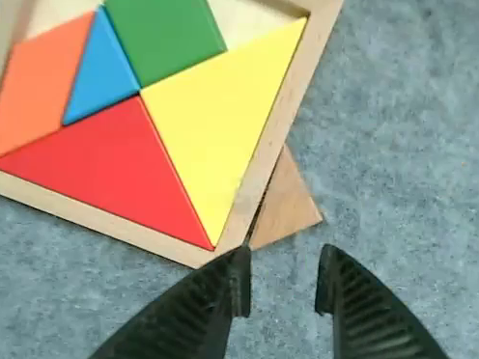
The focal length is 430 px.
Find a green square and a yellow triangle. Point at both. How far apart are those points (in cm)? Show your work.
Green square: at (162, 21), depth ≈ 16.2 cm
Yellow triangle: at (221, 109), depth ≈ 16.7 cm
Gap across the image ≈ 3.8 cm
Depth gap = 16.7 - 16.2 = 0.5 cm
Distance = √(gap across the image² + depth gap²) = √(3.8² + 0.5²) = 3.8 cm
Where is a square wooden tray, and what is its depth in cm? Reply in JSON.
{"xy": [319, 31], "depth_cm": 16.2}
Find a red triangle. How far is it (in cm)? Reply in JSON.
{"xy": [105, 168], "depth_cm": 17.3}
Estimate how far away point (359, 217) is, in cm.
18.2
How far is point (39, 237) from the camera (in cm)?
18.9
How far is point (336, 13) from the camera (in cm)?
16.1
